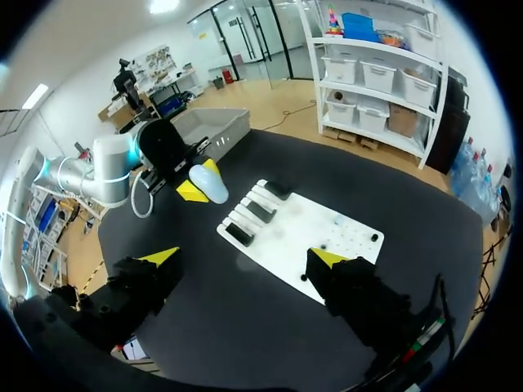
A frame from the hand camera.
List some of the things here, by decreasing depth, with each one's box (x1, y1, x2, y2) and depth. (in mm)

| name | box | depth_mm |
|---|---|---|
| red fire extinguisher | [222, 69, 234, 84] | 3723 |
| brown cardboard box | [323, 127, 340, 140] | 1563 |
| white storage box | [326, 91, 356, 125] | 1327 |
| white storage box | [357, 98, 390, 132] | 1071 |
| white storage box | [322, 53, 357, 84] | 987 |
| gray plastic bin | [172, 109, 250, 162] | 468 |
| white plastic board | [217, 180, 384, 305] | 307 |

